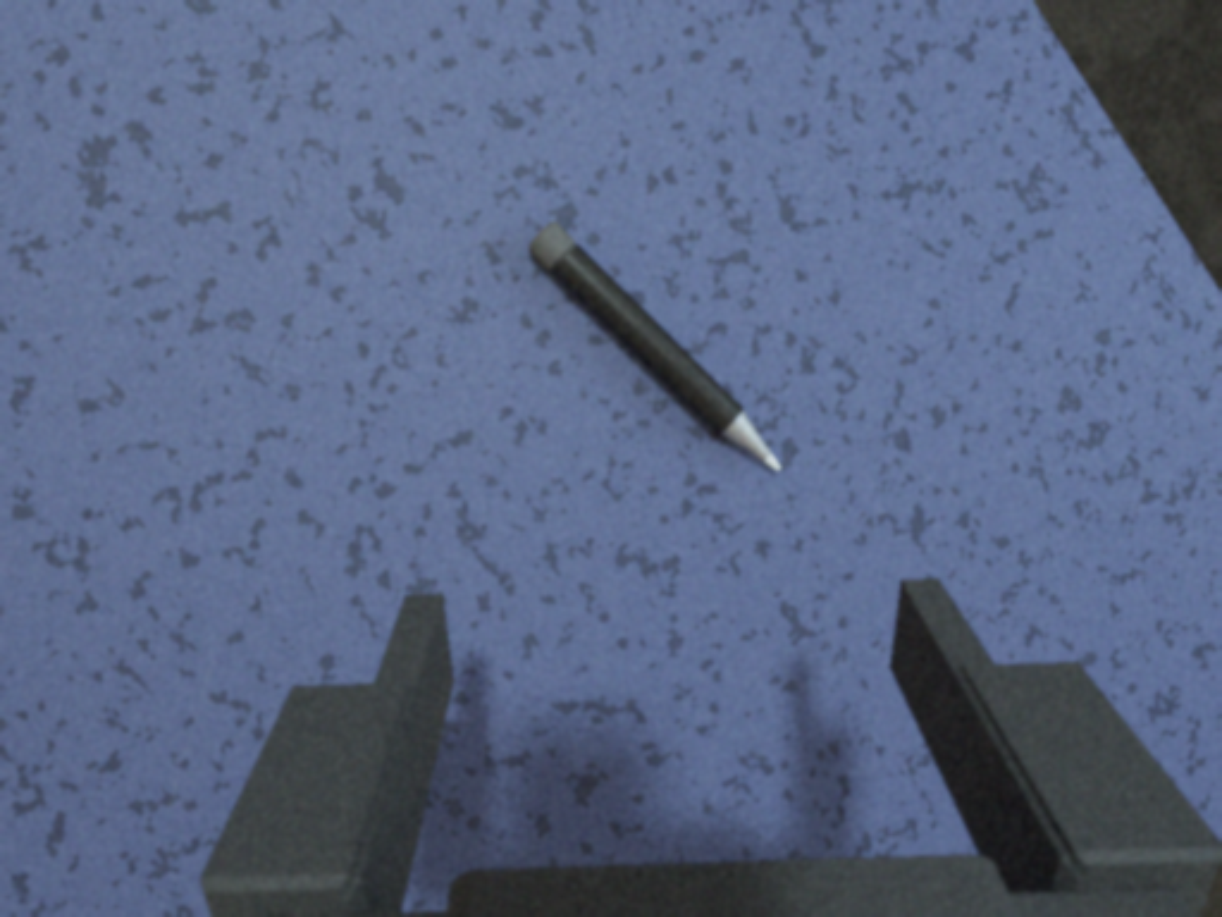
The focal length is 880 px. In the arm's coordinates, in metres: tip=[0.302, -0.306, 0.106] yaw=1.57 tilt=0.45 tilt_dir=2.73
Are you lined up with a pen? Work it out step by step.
Pen: at (645, 337)
Where the gripper would land: (591, 563)
Gap right in the picture ≈ 0.014 m
Gap up in the picture ≈ 0.059 m
Picture right, in the arm's axes = (cos(yaw), sin(yaw)) = (cos(1.57), sin(1.57)) = (0.001, 1.000)
Picture up, in the arm's axes = (-sin(yaw), cos(yaw)) = (-1.000, 0.001)
Move = gap right × picture right + gap up × picture up = 0.014 × (0.001, 1.000) + 0.059 × (-1.000, 0.001) = (-0.059, 0.014) m
Goal = tip + move = (0.302, -0.306) + (-0.059, 0.014) = (0.243, -0.292) m
Distance to move = √((-0.059)² + 0.014²) = 0.061 m
Lined up (within 0.02 m)? 0.061 ≥ 0.02, so no
